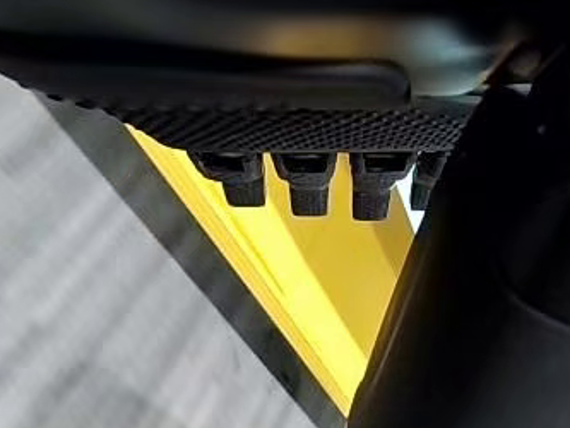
Along the camera's viewing axis, pixel (112, 353) is eighty centimetres out.
The range from the camera to pixel (295, 156) is thirteen centimetres.
From the viewpoint of this photo, pixel (0, 156) is seventy centimetres away.
From where the picture was taken, pixel (548, 221) is about five centimetres away.
